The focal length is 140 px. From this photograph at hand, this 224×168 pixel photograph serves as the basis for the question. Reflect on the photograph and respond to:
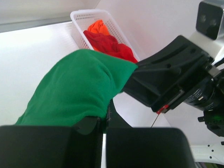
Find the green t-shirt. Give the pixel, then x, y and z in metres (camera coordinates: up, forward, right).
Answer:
(76, 88), at (-0.004, 0.126, -0.032)

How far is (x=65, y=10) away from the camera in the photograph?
0.65 metres

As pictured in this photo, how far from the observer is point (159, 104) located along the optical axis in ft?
0.65

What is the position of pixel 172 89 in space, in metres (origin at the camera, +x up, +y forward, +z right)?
(-0.007, 0.187, 0.082)

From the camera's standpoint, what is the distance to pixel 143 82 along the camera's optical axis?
18.5 centimetres

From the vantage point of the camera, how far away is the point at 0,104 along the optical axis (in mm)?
403

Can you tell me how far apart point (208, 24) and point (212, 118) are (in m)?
0.16

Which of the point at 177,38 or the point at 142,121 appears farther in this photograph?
the point at 142,121

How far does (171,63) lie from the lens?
0.577 ft

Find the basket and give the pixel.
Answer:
(78, 26)

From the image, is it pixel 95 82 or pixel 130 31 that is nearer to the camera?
pixel 95 82

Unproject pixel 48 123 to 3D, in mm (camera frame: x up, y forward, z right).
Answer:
(-32, 114, -53)

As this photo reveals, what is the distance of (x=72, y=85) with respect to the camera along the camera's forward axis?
0.13 meters

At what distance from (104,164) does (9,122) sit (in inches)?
17.46

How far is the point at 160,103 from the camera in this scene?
19.6cm

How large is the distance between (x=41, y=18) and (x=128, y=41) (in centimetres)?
44.0

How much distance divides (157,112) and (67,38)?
571 mm

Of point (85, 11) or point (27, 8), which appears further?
point (85, 11)

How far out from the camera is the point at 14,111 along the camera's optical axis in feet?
1.37
